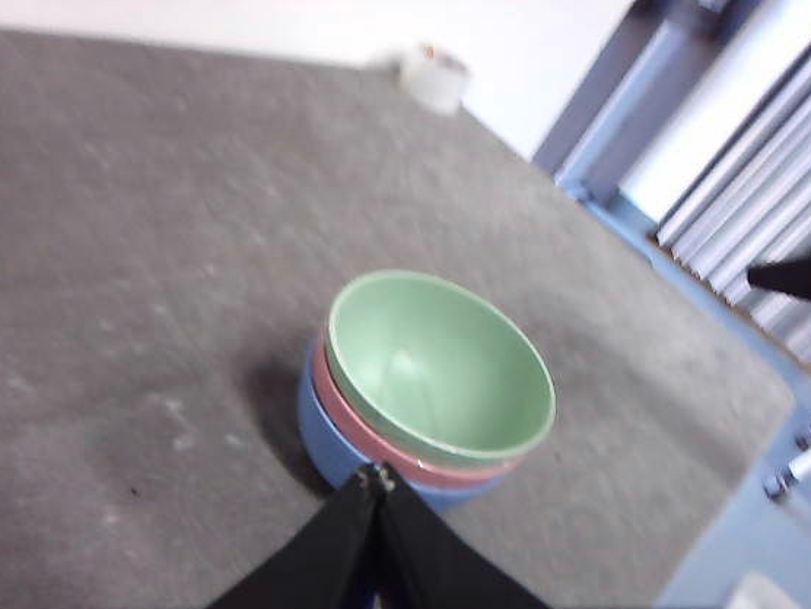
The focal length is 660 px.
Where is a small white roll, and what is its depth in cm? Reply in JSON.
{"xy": [432, 79], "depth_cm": 105.3}
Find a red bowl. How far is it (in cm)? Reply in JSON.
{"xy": [346, 414], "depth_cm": 35.9}
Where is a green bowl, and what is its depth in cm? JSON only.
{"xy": [439, 364], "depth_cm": 48.7}
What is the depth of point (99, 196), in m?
0.556
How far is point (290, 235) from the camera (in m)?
0.638
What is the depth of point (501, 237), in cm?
83.7
